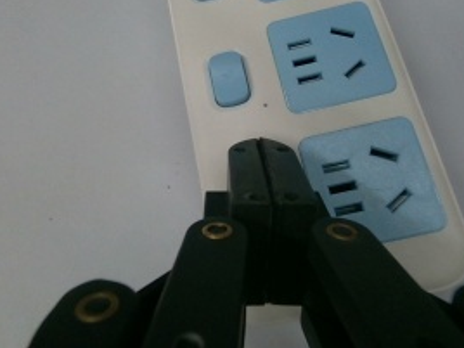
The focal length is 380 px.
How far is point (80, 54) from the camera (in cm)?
16.7
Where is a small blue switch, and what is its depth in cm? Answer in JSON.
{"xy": [229, 77], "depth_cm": 12.1}
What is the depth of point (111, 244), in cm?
14.1
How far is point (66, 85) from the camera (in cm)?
16.3
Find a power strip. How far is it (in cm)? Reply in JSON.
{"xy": [295, 77], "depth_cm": 11.9}
